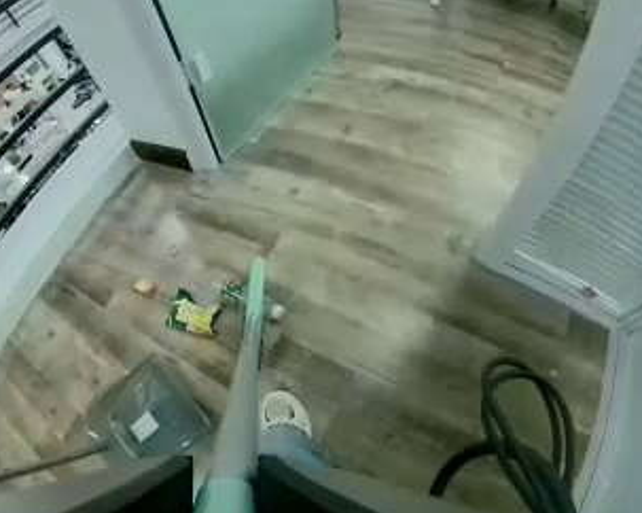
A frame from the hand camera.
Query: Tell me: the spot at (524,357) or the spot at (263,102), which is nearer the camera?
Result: The spot at (524,357).
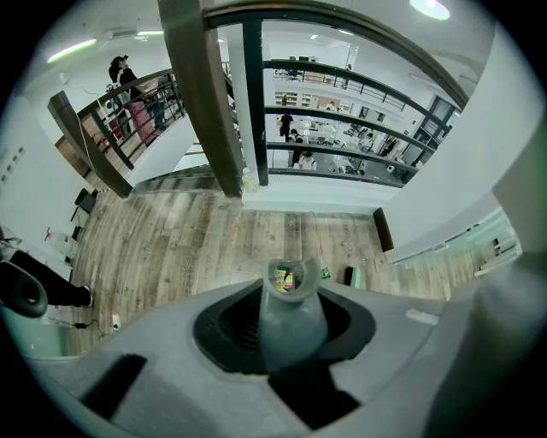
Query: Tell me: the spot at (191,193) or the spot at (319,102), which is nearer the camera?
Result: The spot at (191,193).
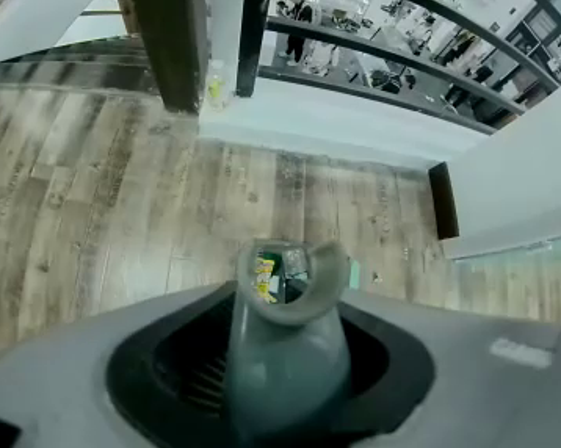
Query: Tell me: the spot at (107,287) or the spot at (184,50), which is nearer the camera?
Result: The spot at (184,50).
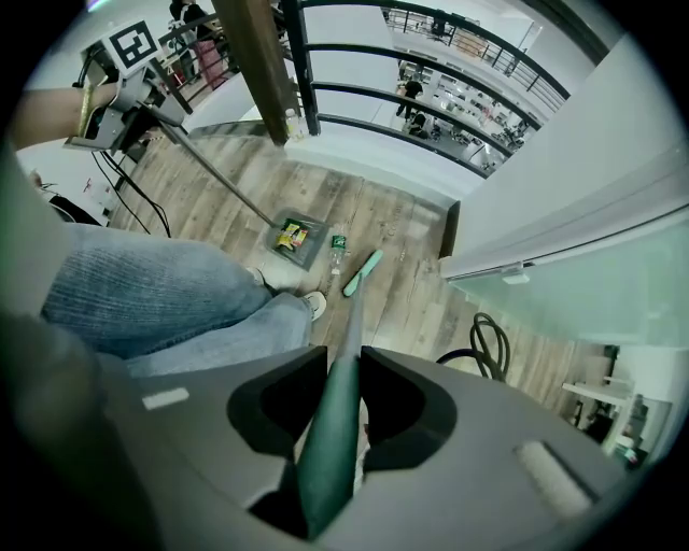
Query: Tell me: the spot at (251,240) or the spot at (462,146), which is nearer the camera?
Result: The spot at (251,240).
